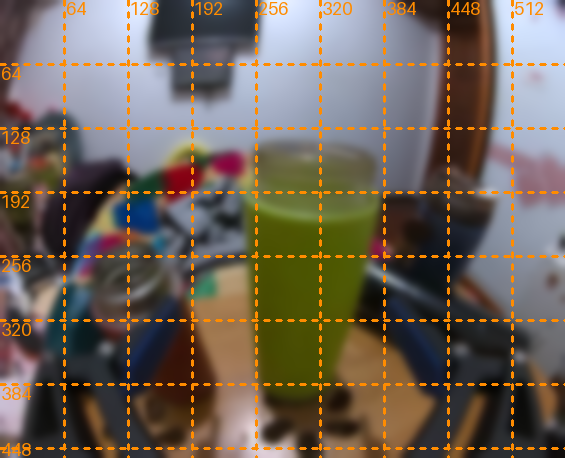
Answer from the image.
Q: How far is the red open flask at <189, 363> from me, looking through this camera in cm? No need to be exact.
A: 13 cm
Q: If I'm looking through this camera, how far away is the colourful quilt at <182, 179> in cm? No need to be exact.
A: 72 cm
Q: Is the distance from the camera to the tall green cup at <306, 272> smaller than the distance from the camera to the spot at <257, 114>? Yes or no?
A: Yes
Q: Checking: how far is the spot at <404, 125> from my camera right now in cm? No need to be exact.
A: 196 cm
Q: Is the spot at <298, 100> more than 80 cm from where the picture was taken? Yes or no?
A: Yes
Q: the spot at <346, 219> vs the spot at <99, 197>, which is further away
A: The spot at <99, 197>
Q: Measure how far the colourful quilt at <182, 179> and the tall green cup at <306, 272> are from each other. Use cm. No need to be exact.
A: 72 cm
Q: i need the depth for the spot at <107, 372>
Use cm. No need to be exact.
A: 5 cm
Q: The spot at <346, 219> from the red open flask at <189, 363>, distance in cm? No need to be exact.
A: 13 cm
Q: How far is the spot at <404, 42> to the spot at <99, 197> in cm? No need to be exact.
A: 253 cm
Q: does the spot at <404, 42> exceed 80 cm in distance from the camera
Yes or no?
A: Yes
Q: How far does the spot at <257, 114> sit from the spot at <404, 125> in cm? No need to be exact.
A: 140 cm
